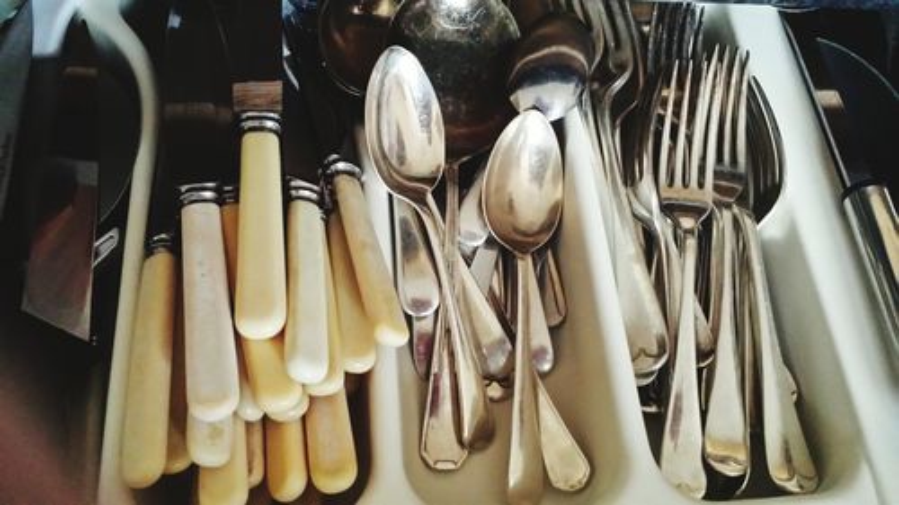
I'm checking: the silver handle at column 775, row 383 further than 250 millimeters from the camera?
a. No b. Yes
b. Yes
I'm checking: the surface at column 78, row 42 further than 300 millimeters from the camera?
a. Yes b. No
a. Yes
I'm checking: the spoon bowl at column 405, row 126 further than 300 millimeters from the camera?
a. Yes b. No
a. Yes
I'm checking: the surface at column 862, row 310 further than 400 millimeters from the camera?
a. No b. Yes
b. Yes
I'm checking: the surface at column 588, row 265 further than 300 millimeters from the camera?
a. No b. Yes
b. Yes
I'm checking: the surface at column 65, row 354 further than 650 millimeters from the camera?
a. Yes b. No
b. No
